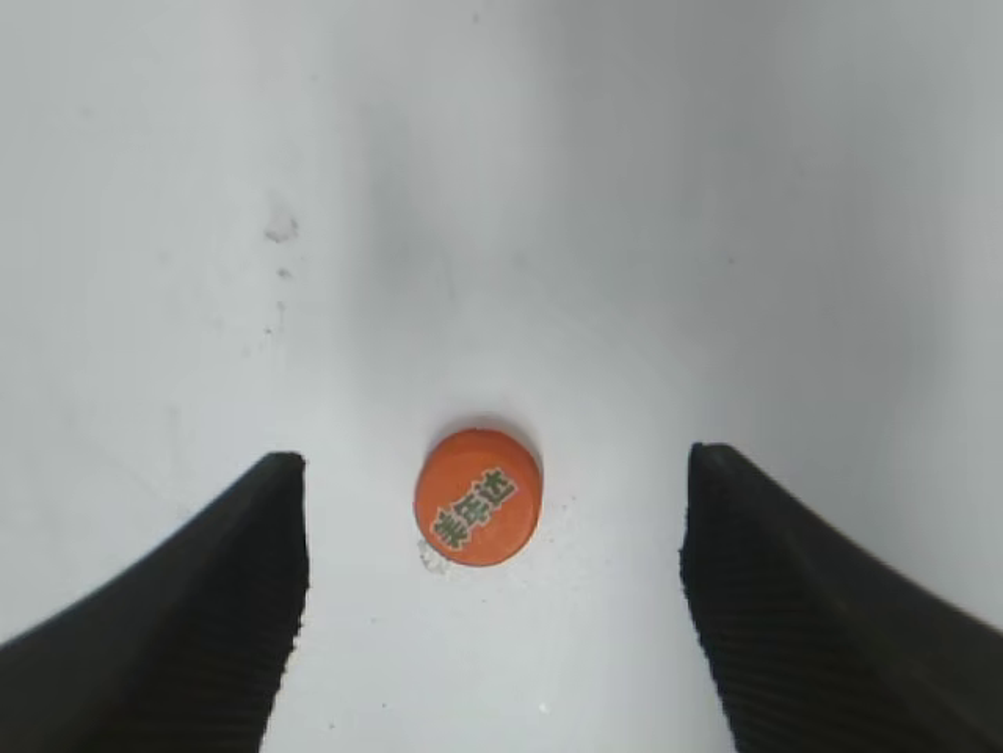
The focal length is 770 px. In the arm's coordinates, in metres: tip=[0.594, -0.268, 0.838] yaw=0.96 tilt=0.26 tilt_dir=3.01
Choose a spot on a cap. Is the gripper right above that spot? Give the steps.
Cap: pixel (478, 493)
Where the gripper would land: (522, 413)
Gap right in the image: about -0.009 m
Gap up in the image: about -0.015 m
Image right, in the arm's axes = (cos(yaw), sin(yaw)) = (cos(0.96), sin(0.96)) = (0.574, 0.819)
Image up, in the arm's axes = (-sin(yaw), cos(yaw)) = (-0.819, 0.574)
Move = gap right * image right + gap up * image up = -0.009 * (0.574, 0.819) + (-0.015) * (-0.819, 0.574) = (0.007, -0.016) m
Goal = tip + move = (0.594, -0.268) + (0.007, -0.016) = (0.601, -0.284) m
Distance to move = sqrt(0.007^2 + (-0.016)^2) = 0.017 m
Lined up (within 0.02 m)? 0.017 < 0.02, so yes
